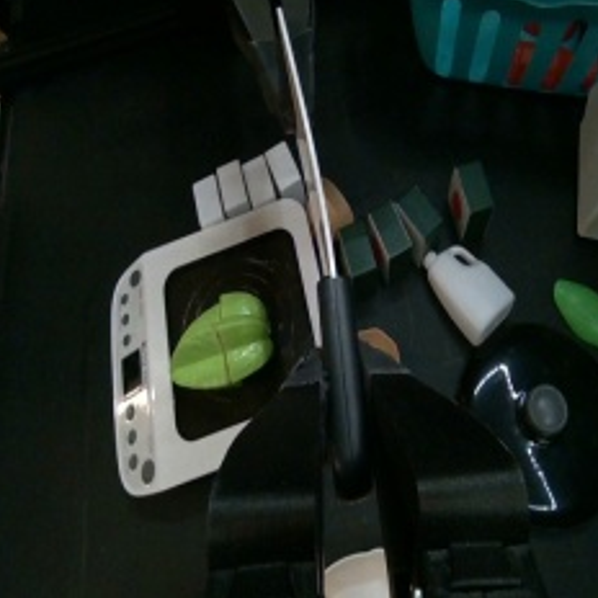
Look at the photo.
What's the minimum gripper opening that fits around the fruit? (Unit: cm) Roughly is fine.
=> 5
